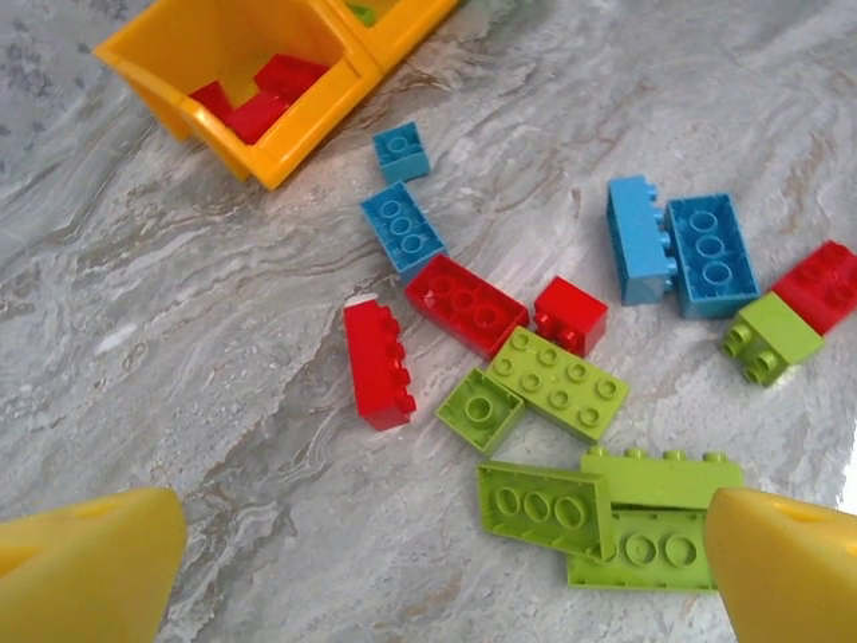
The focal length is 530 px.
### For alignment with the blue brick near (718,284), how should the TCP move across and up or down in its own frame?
right by 136 mm, down by 22 mm

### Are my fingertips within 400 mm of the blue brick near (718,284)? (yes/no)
yes

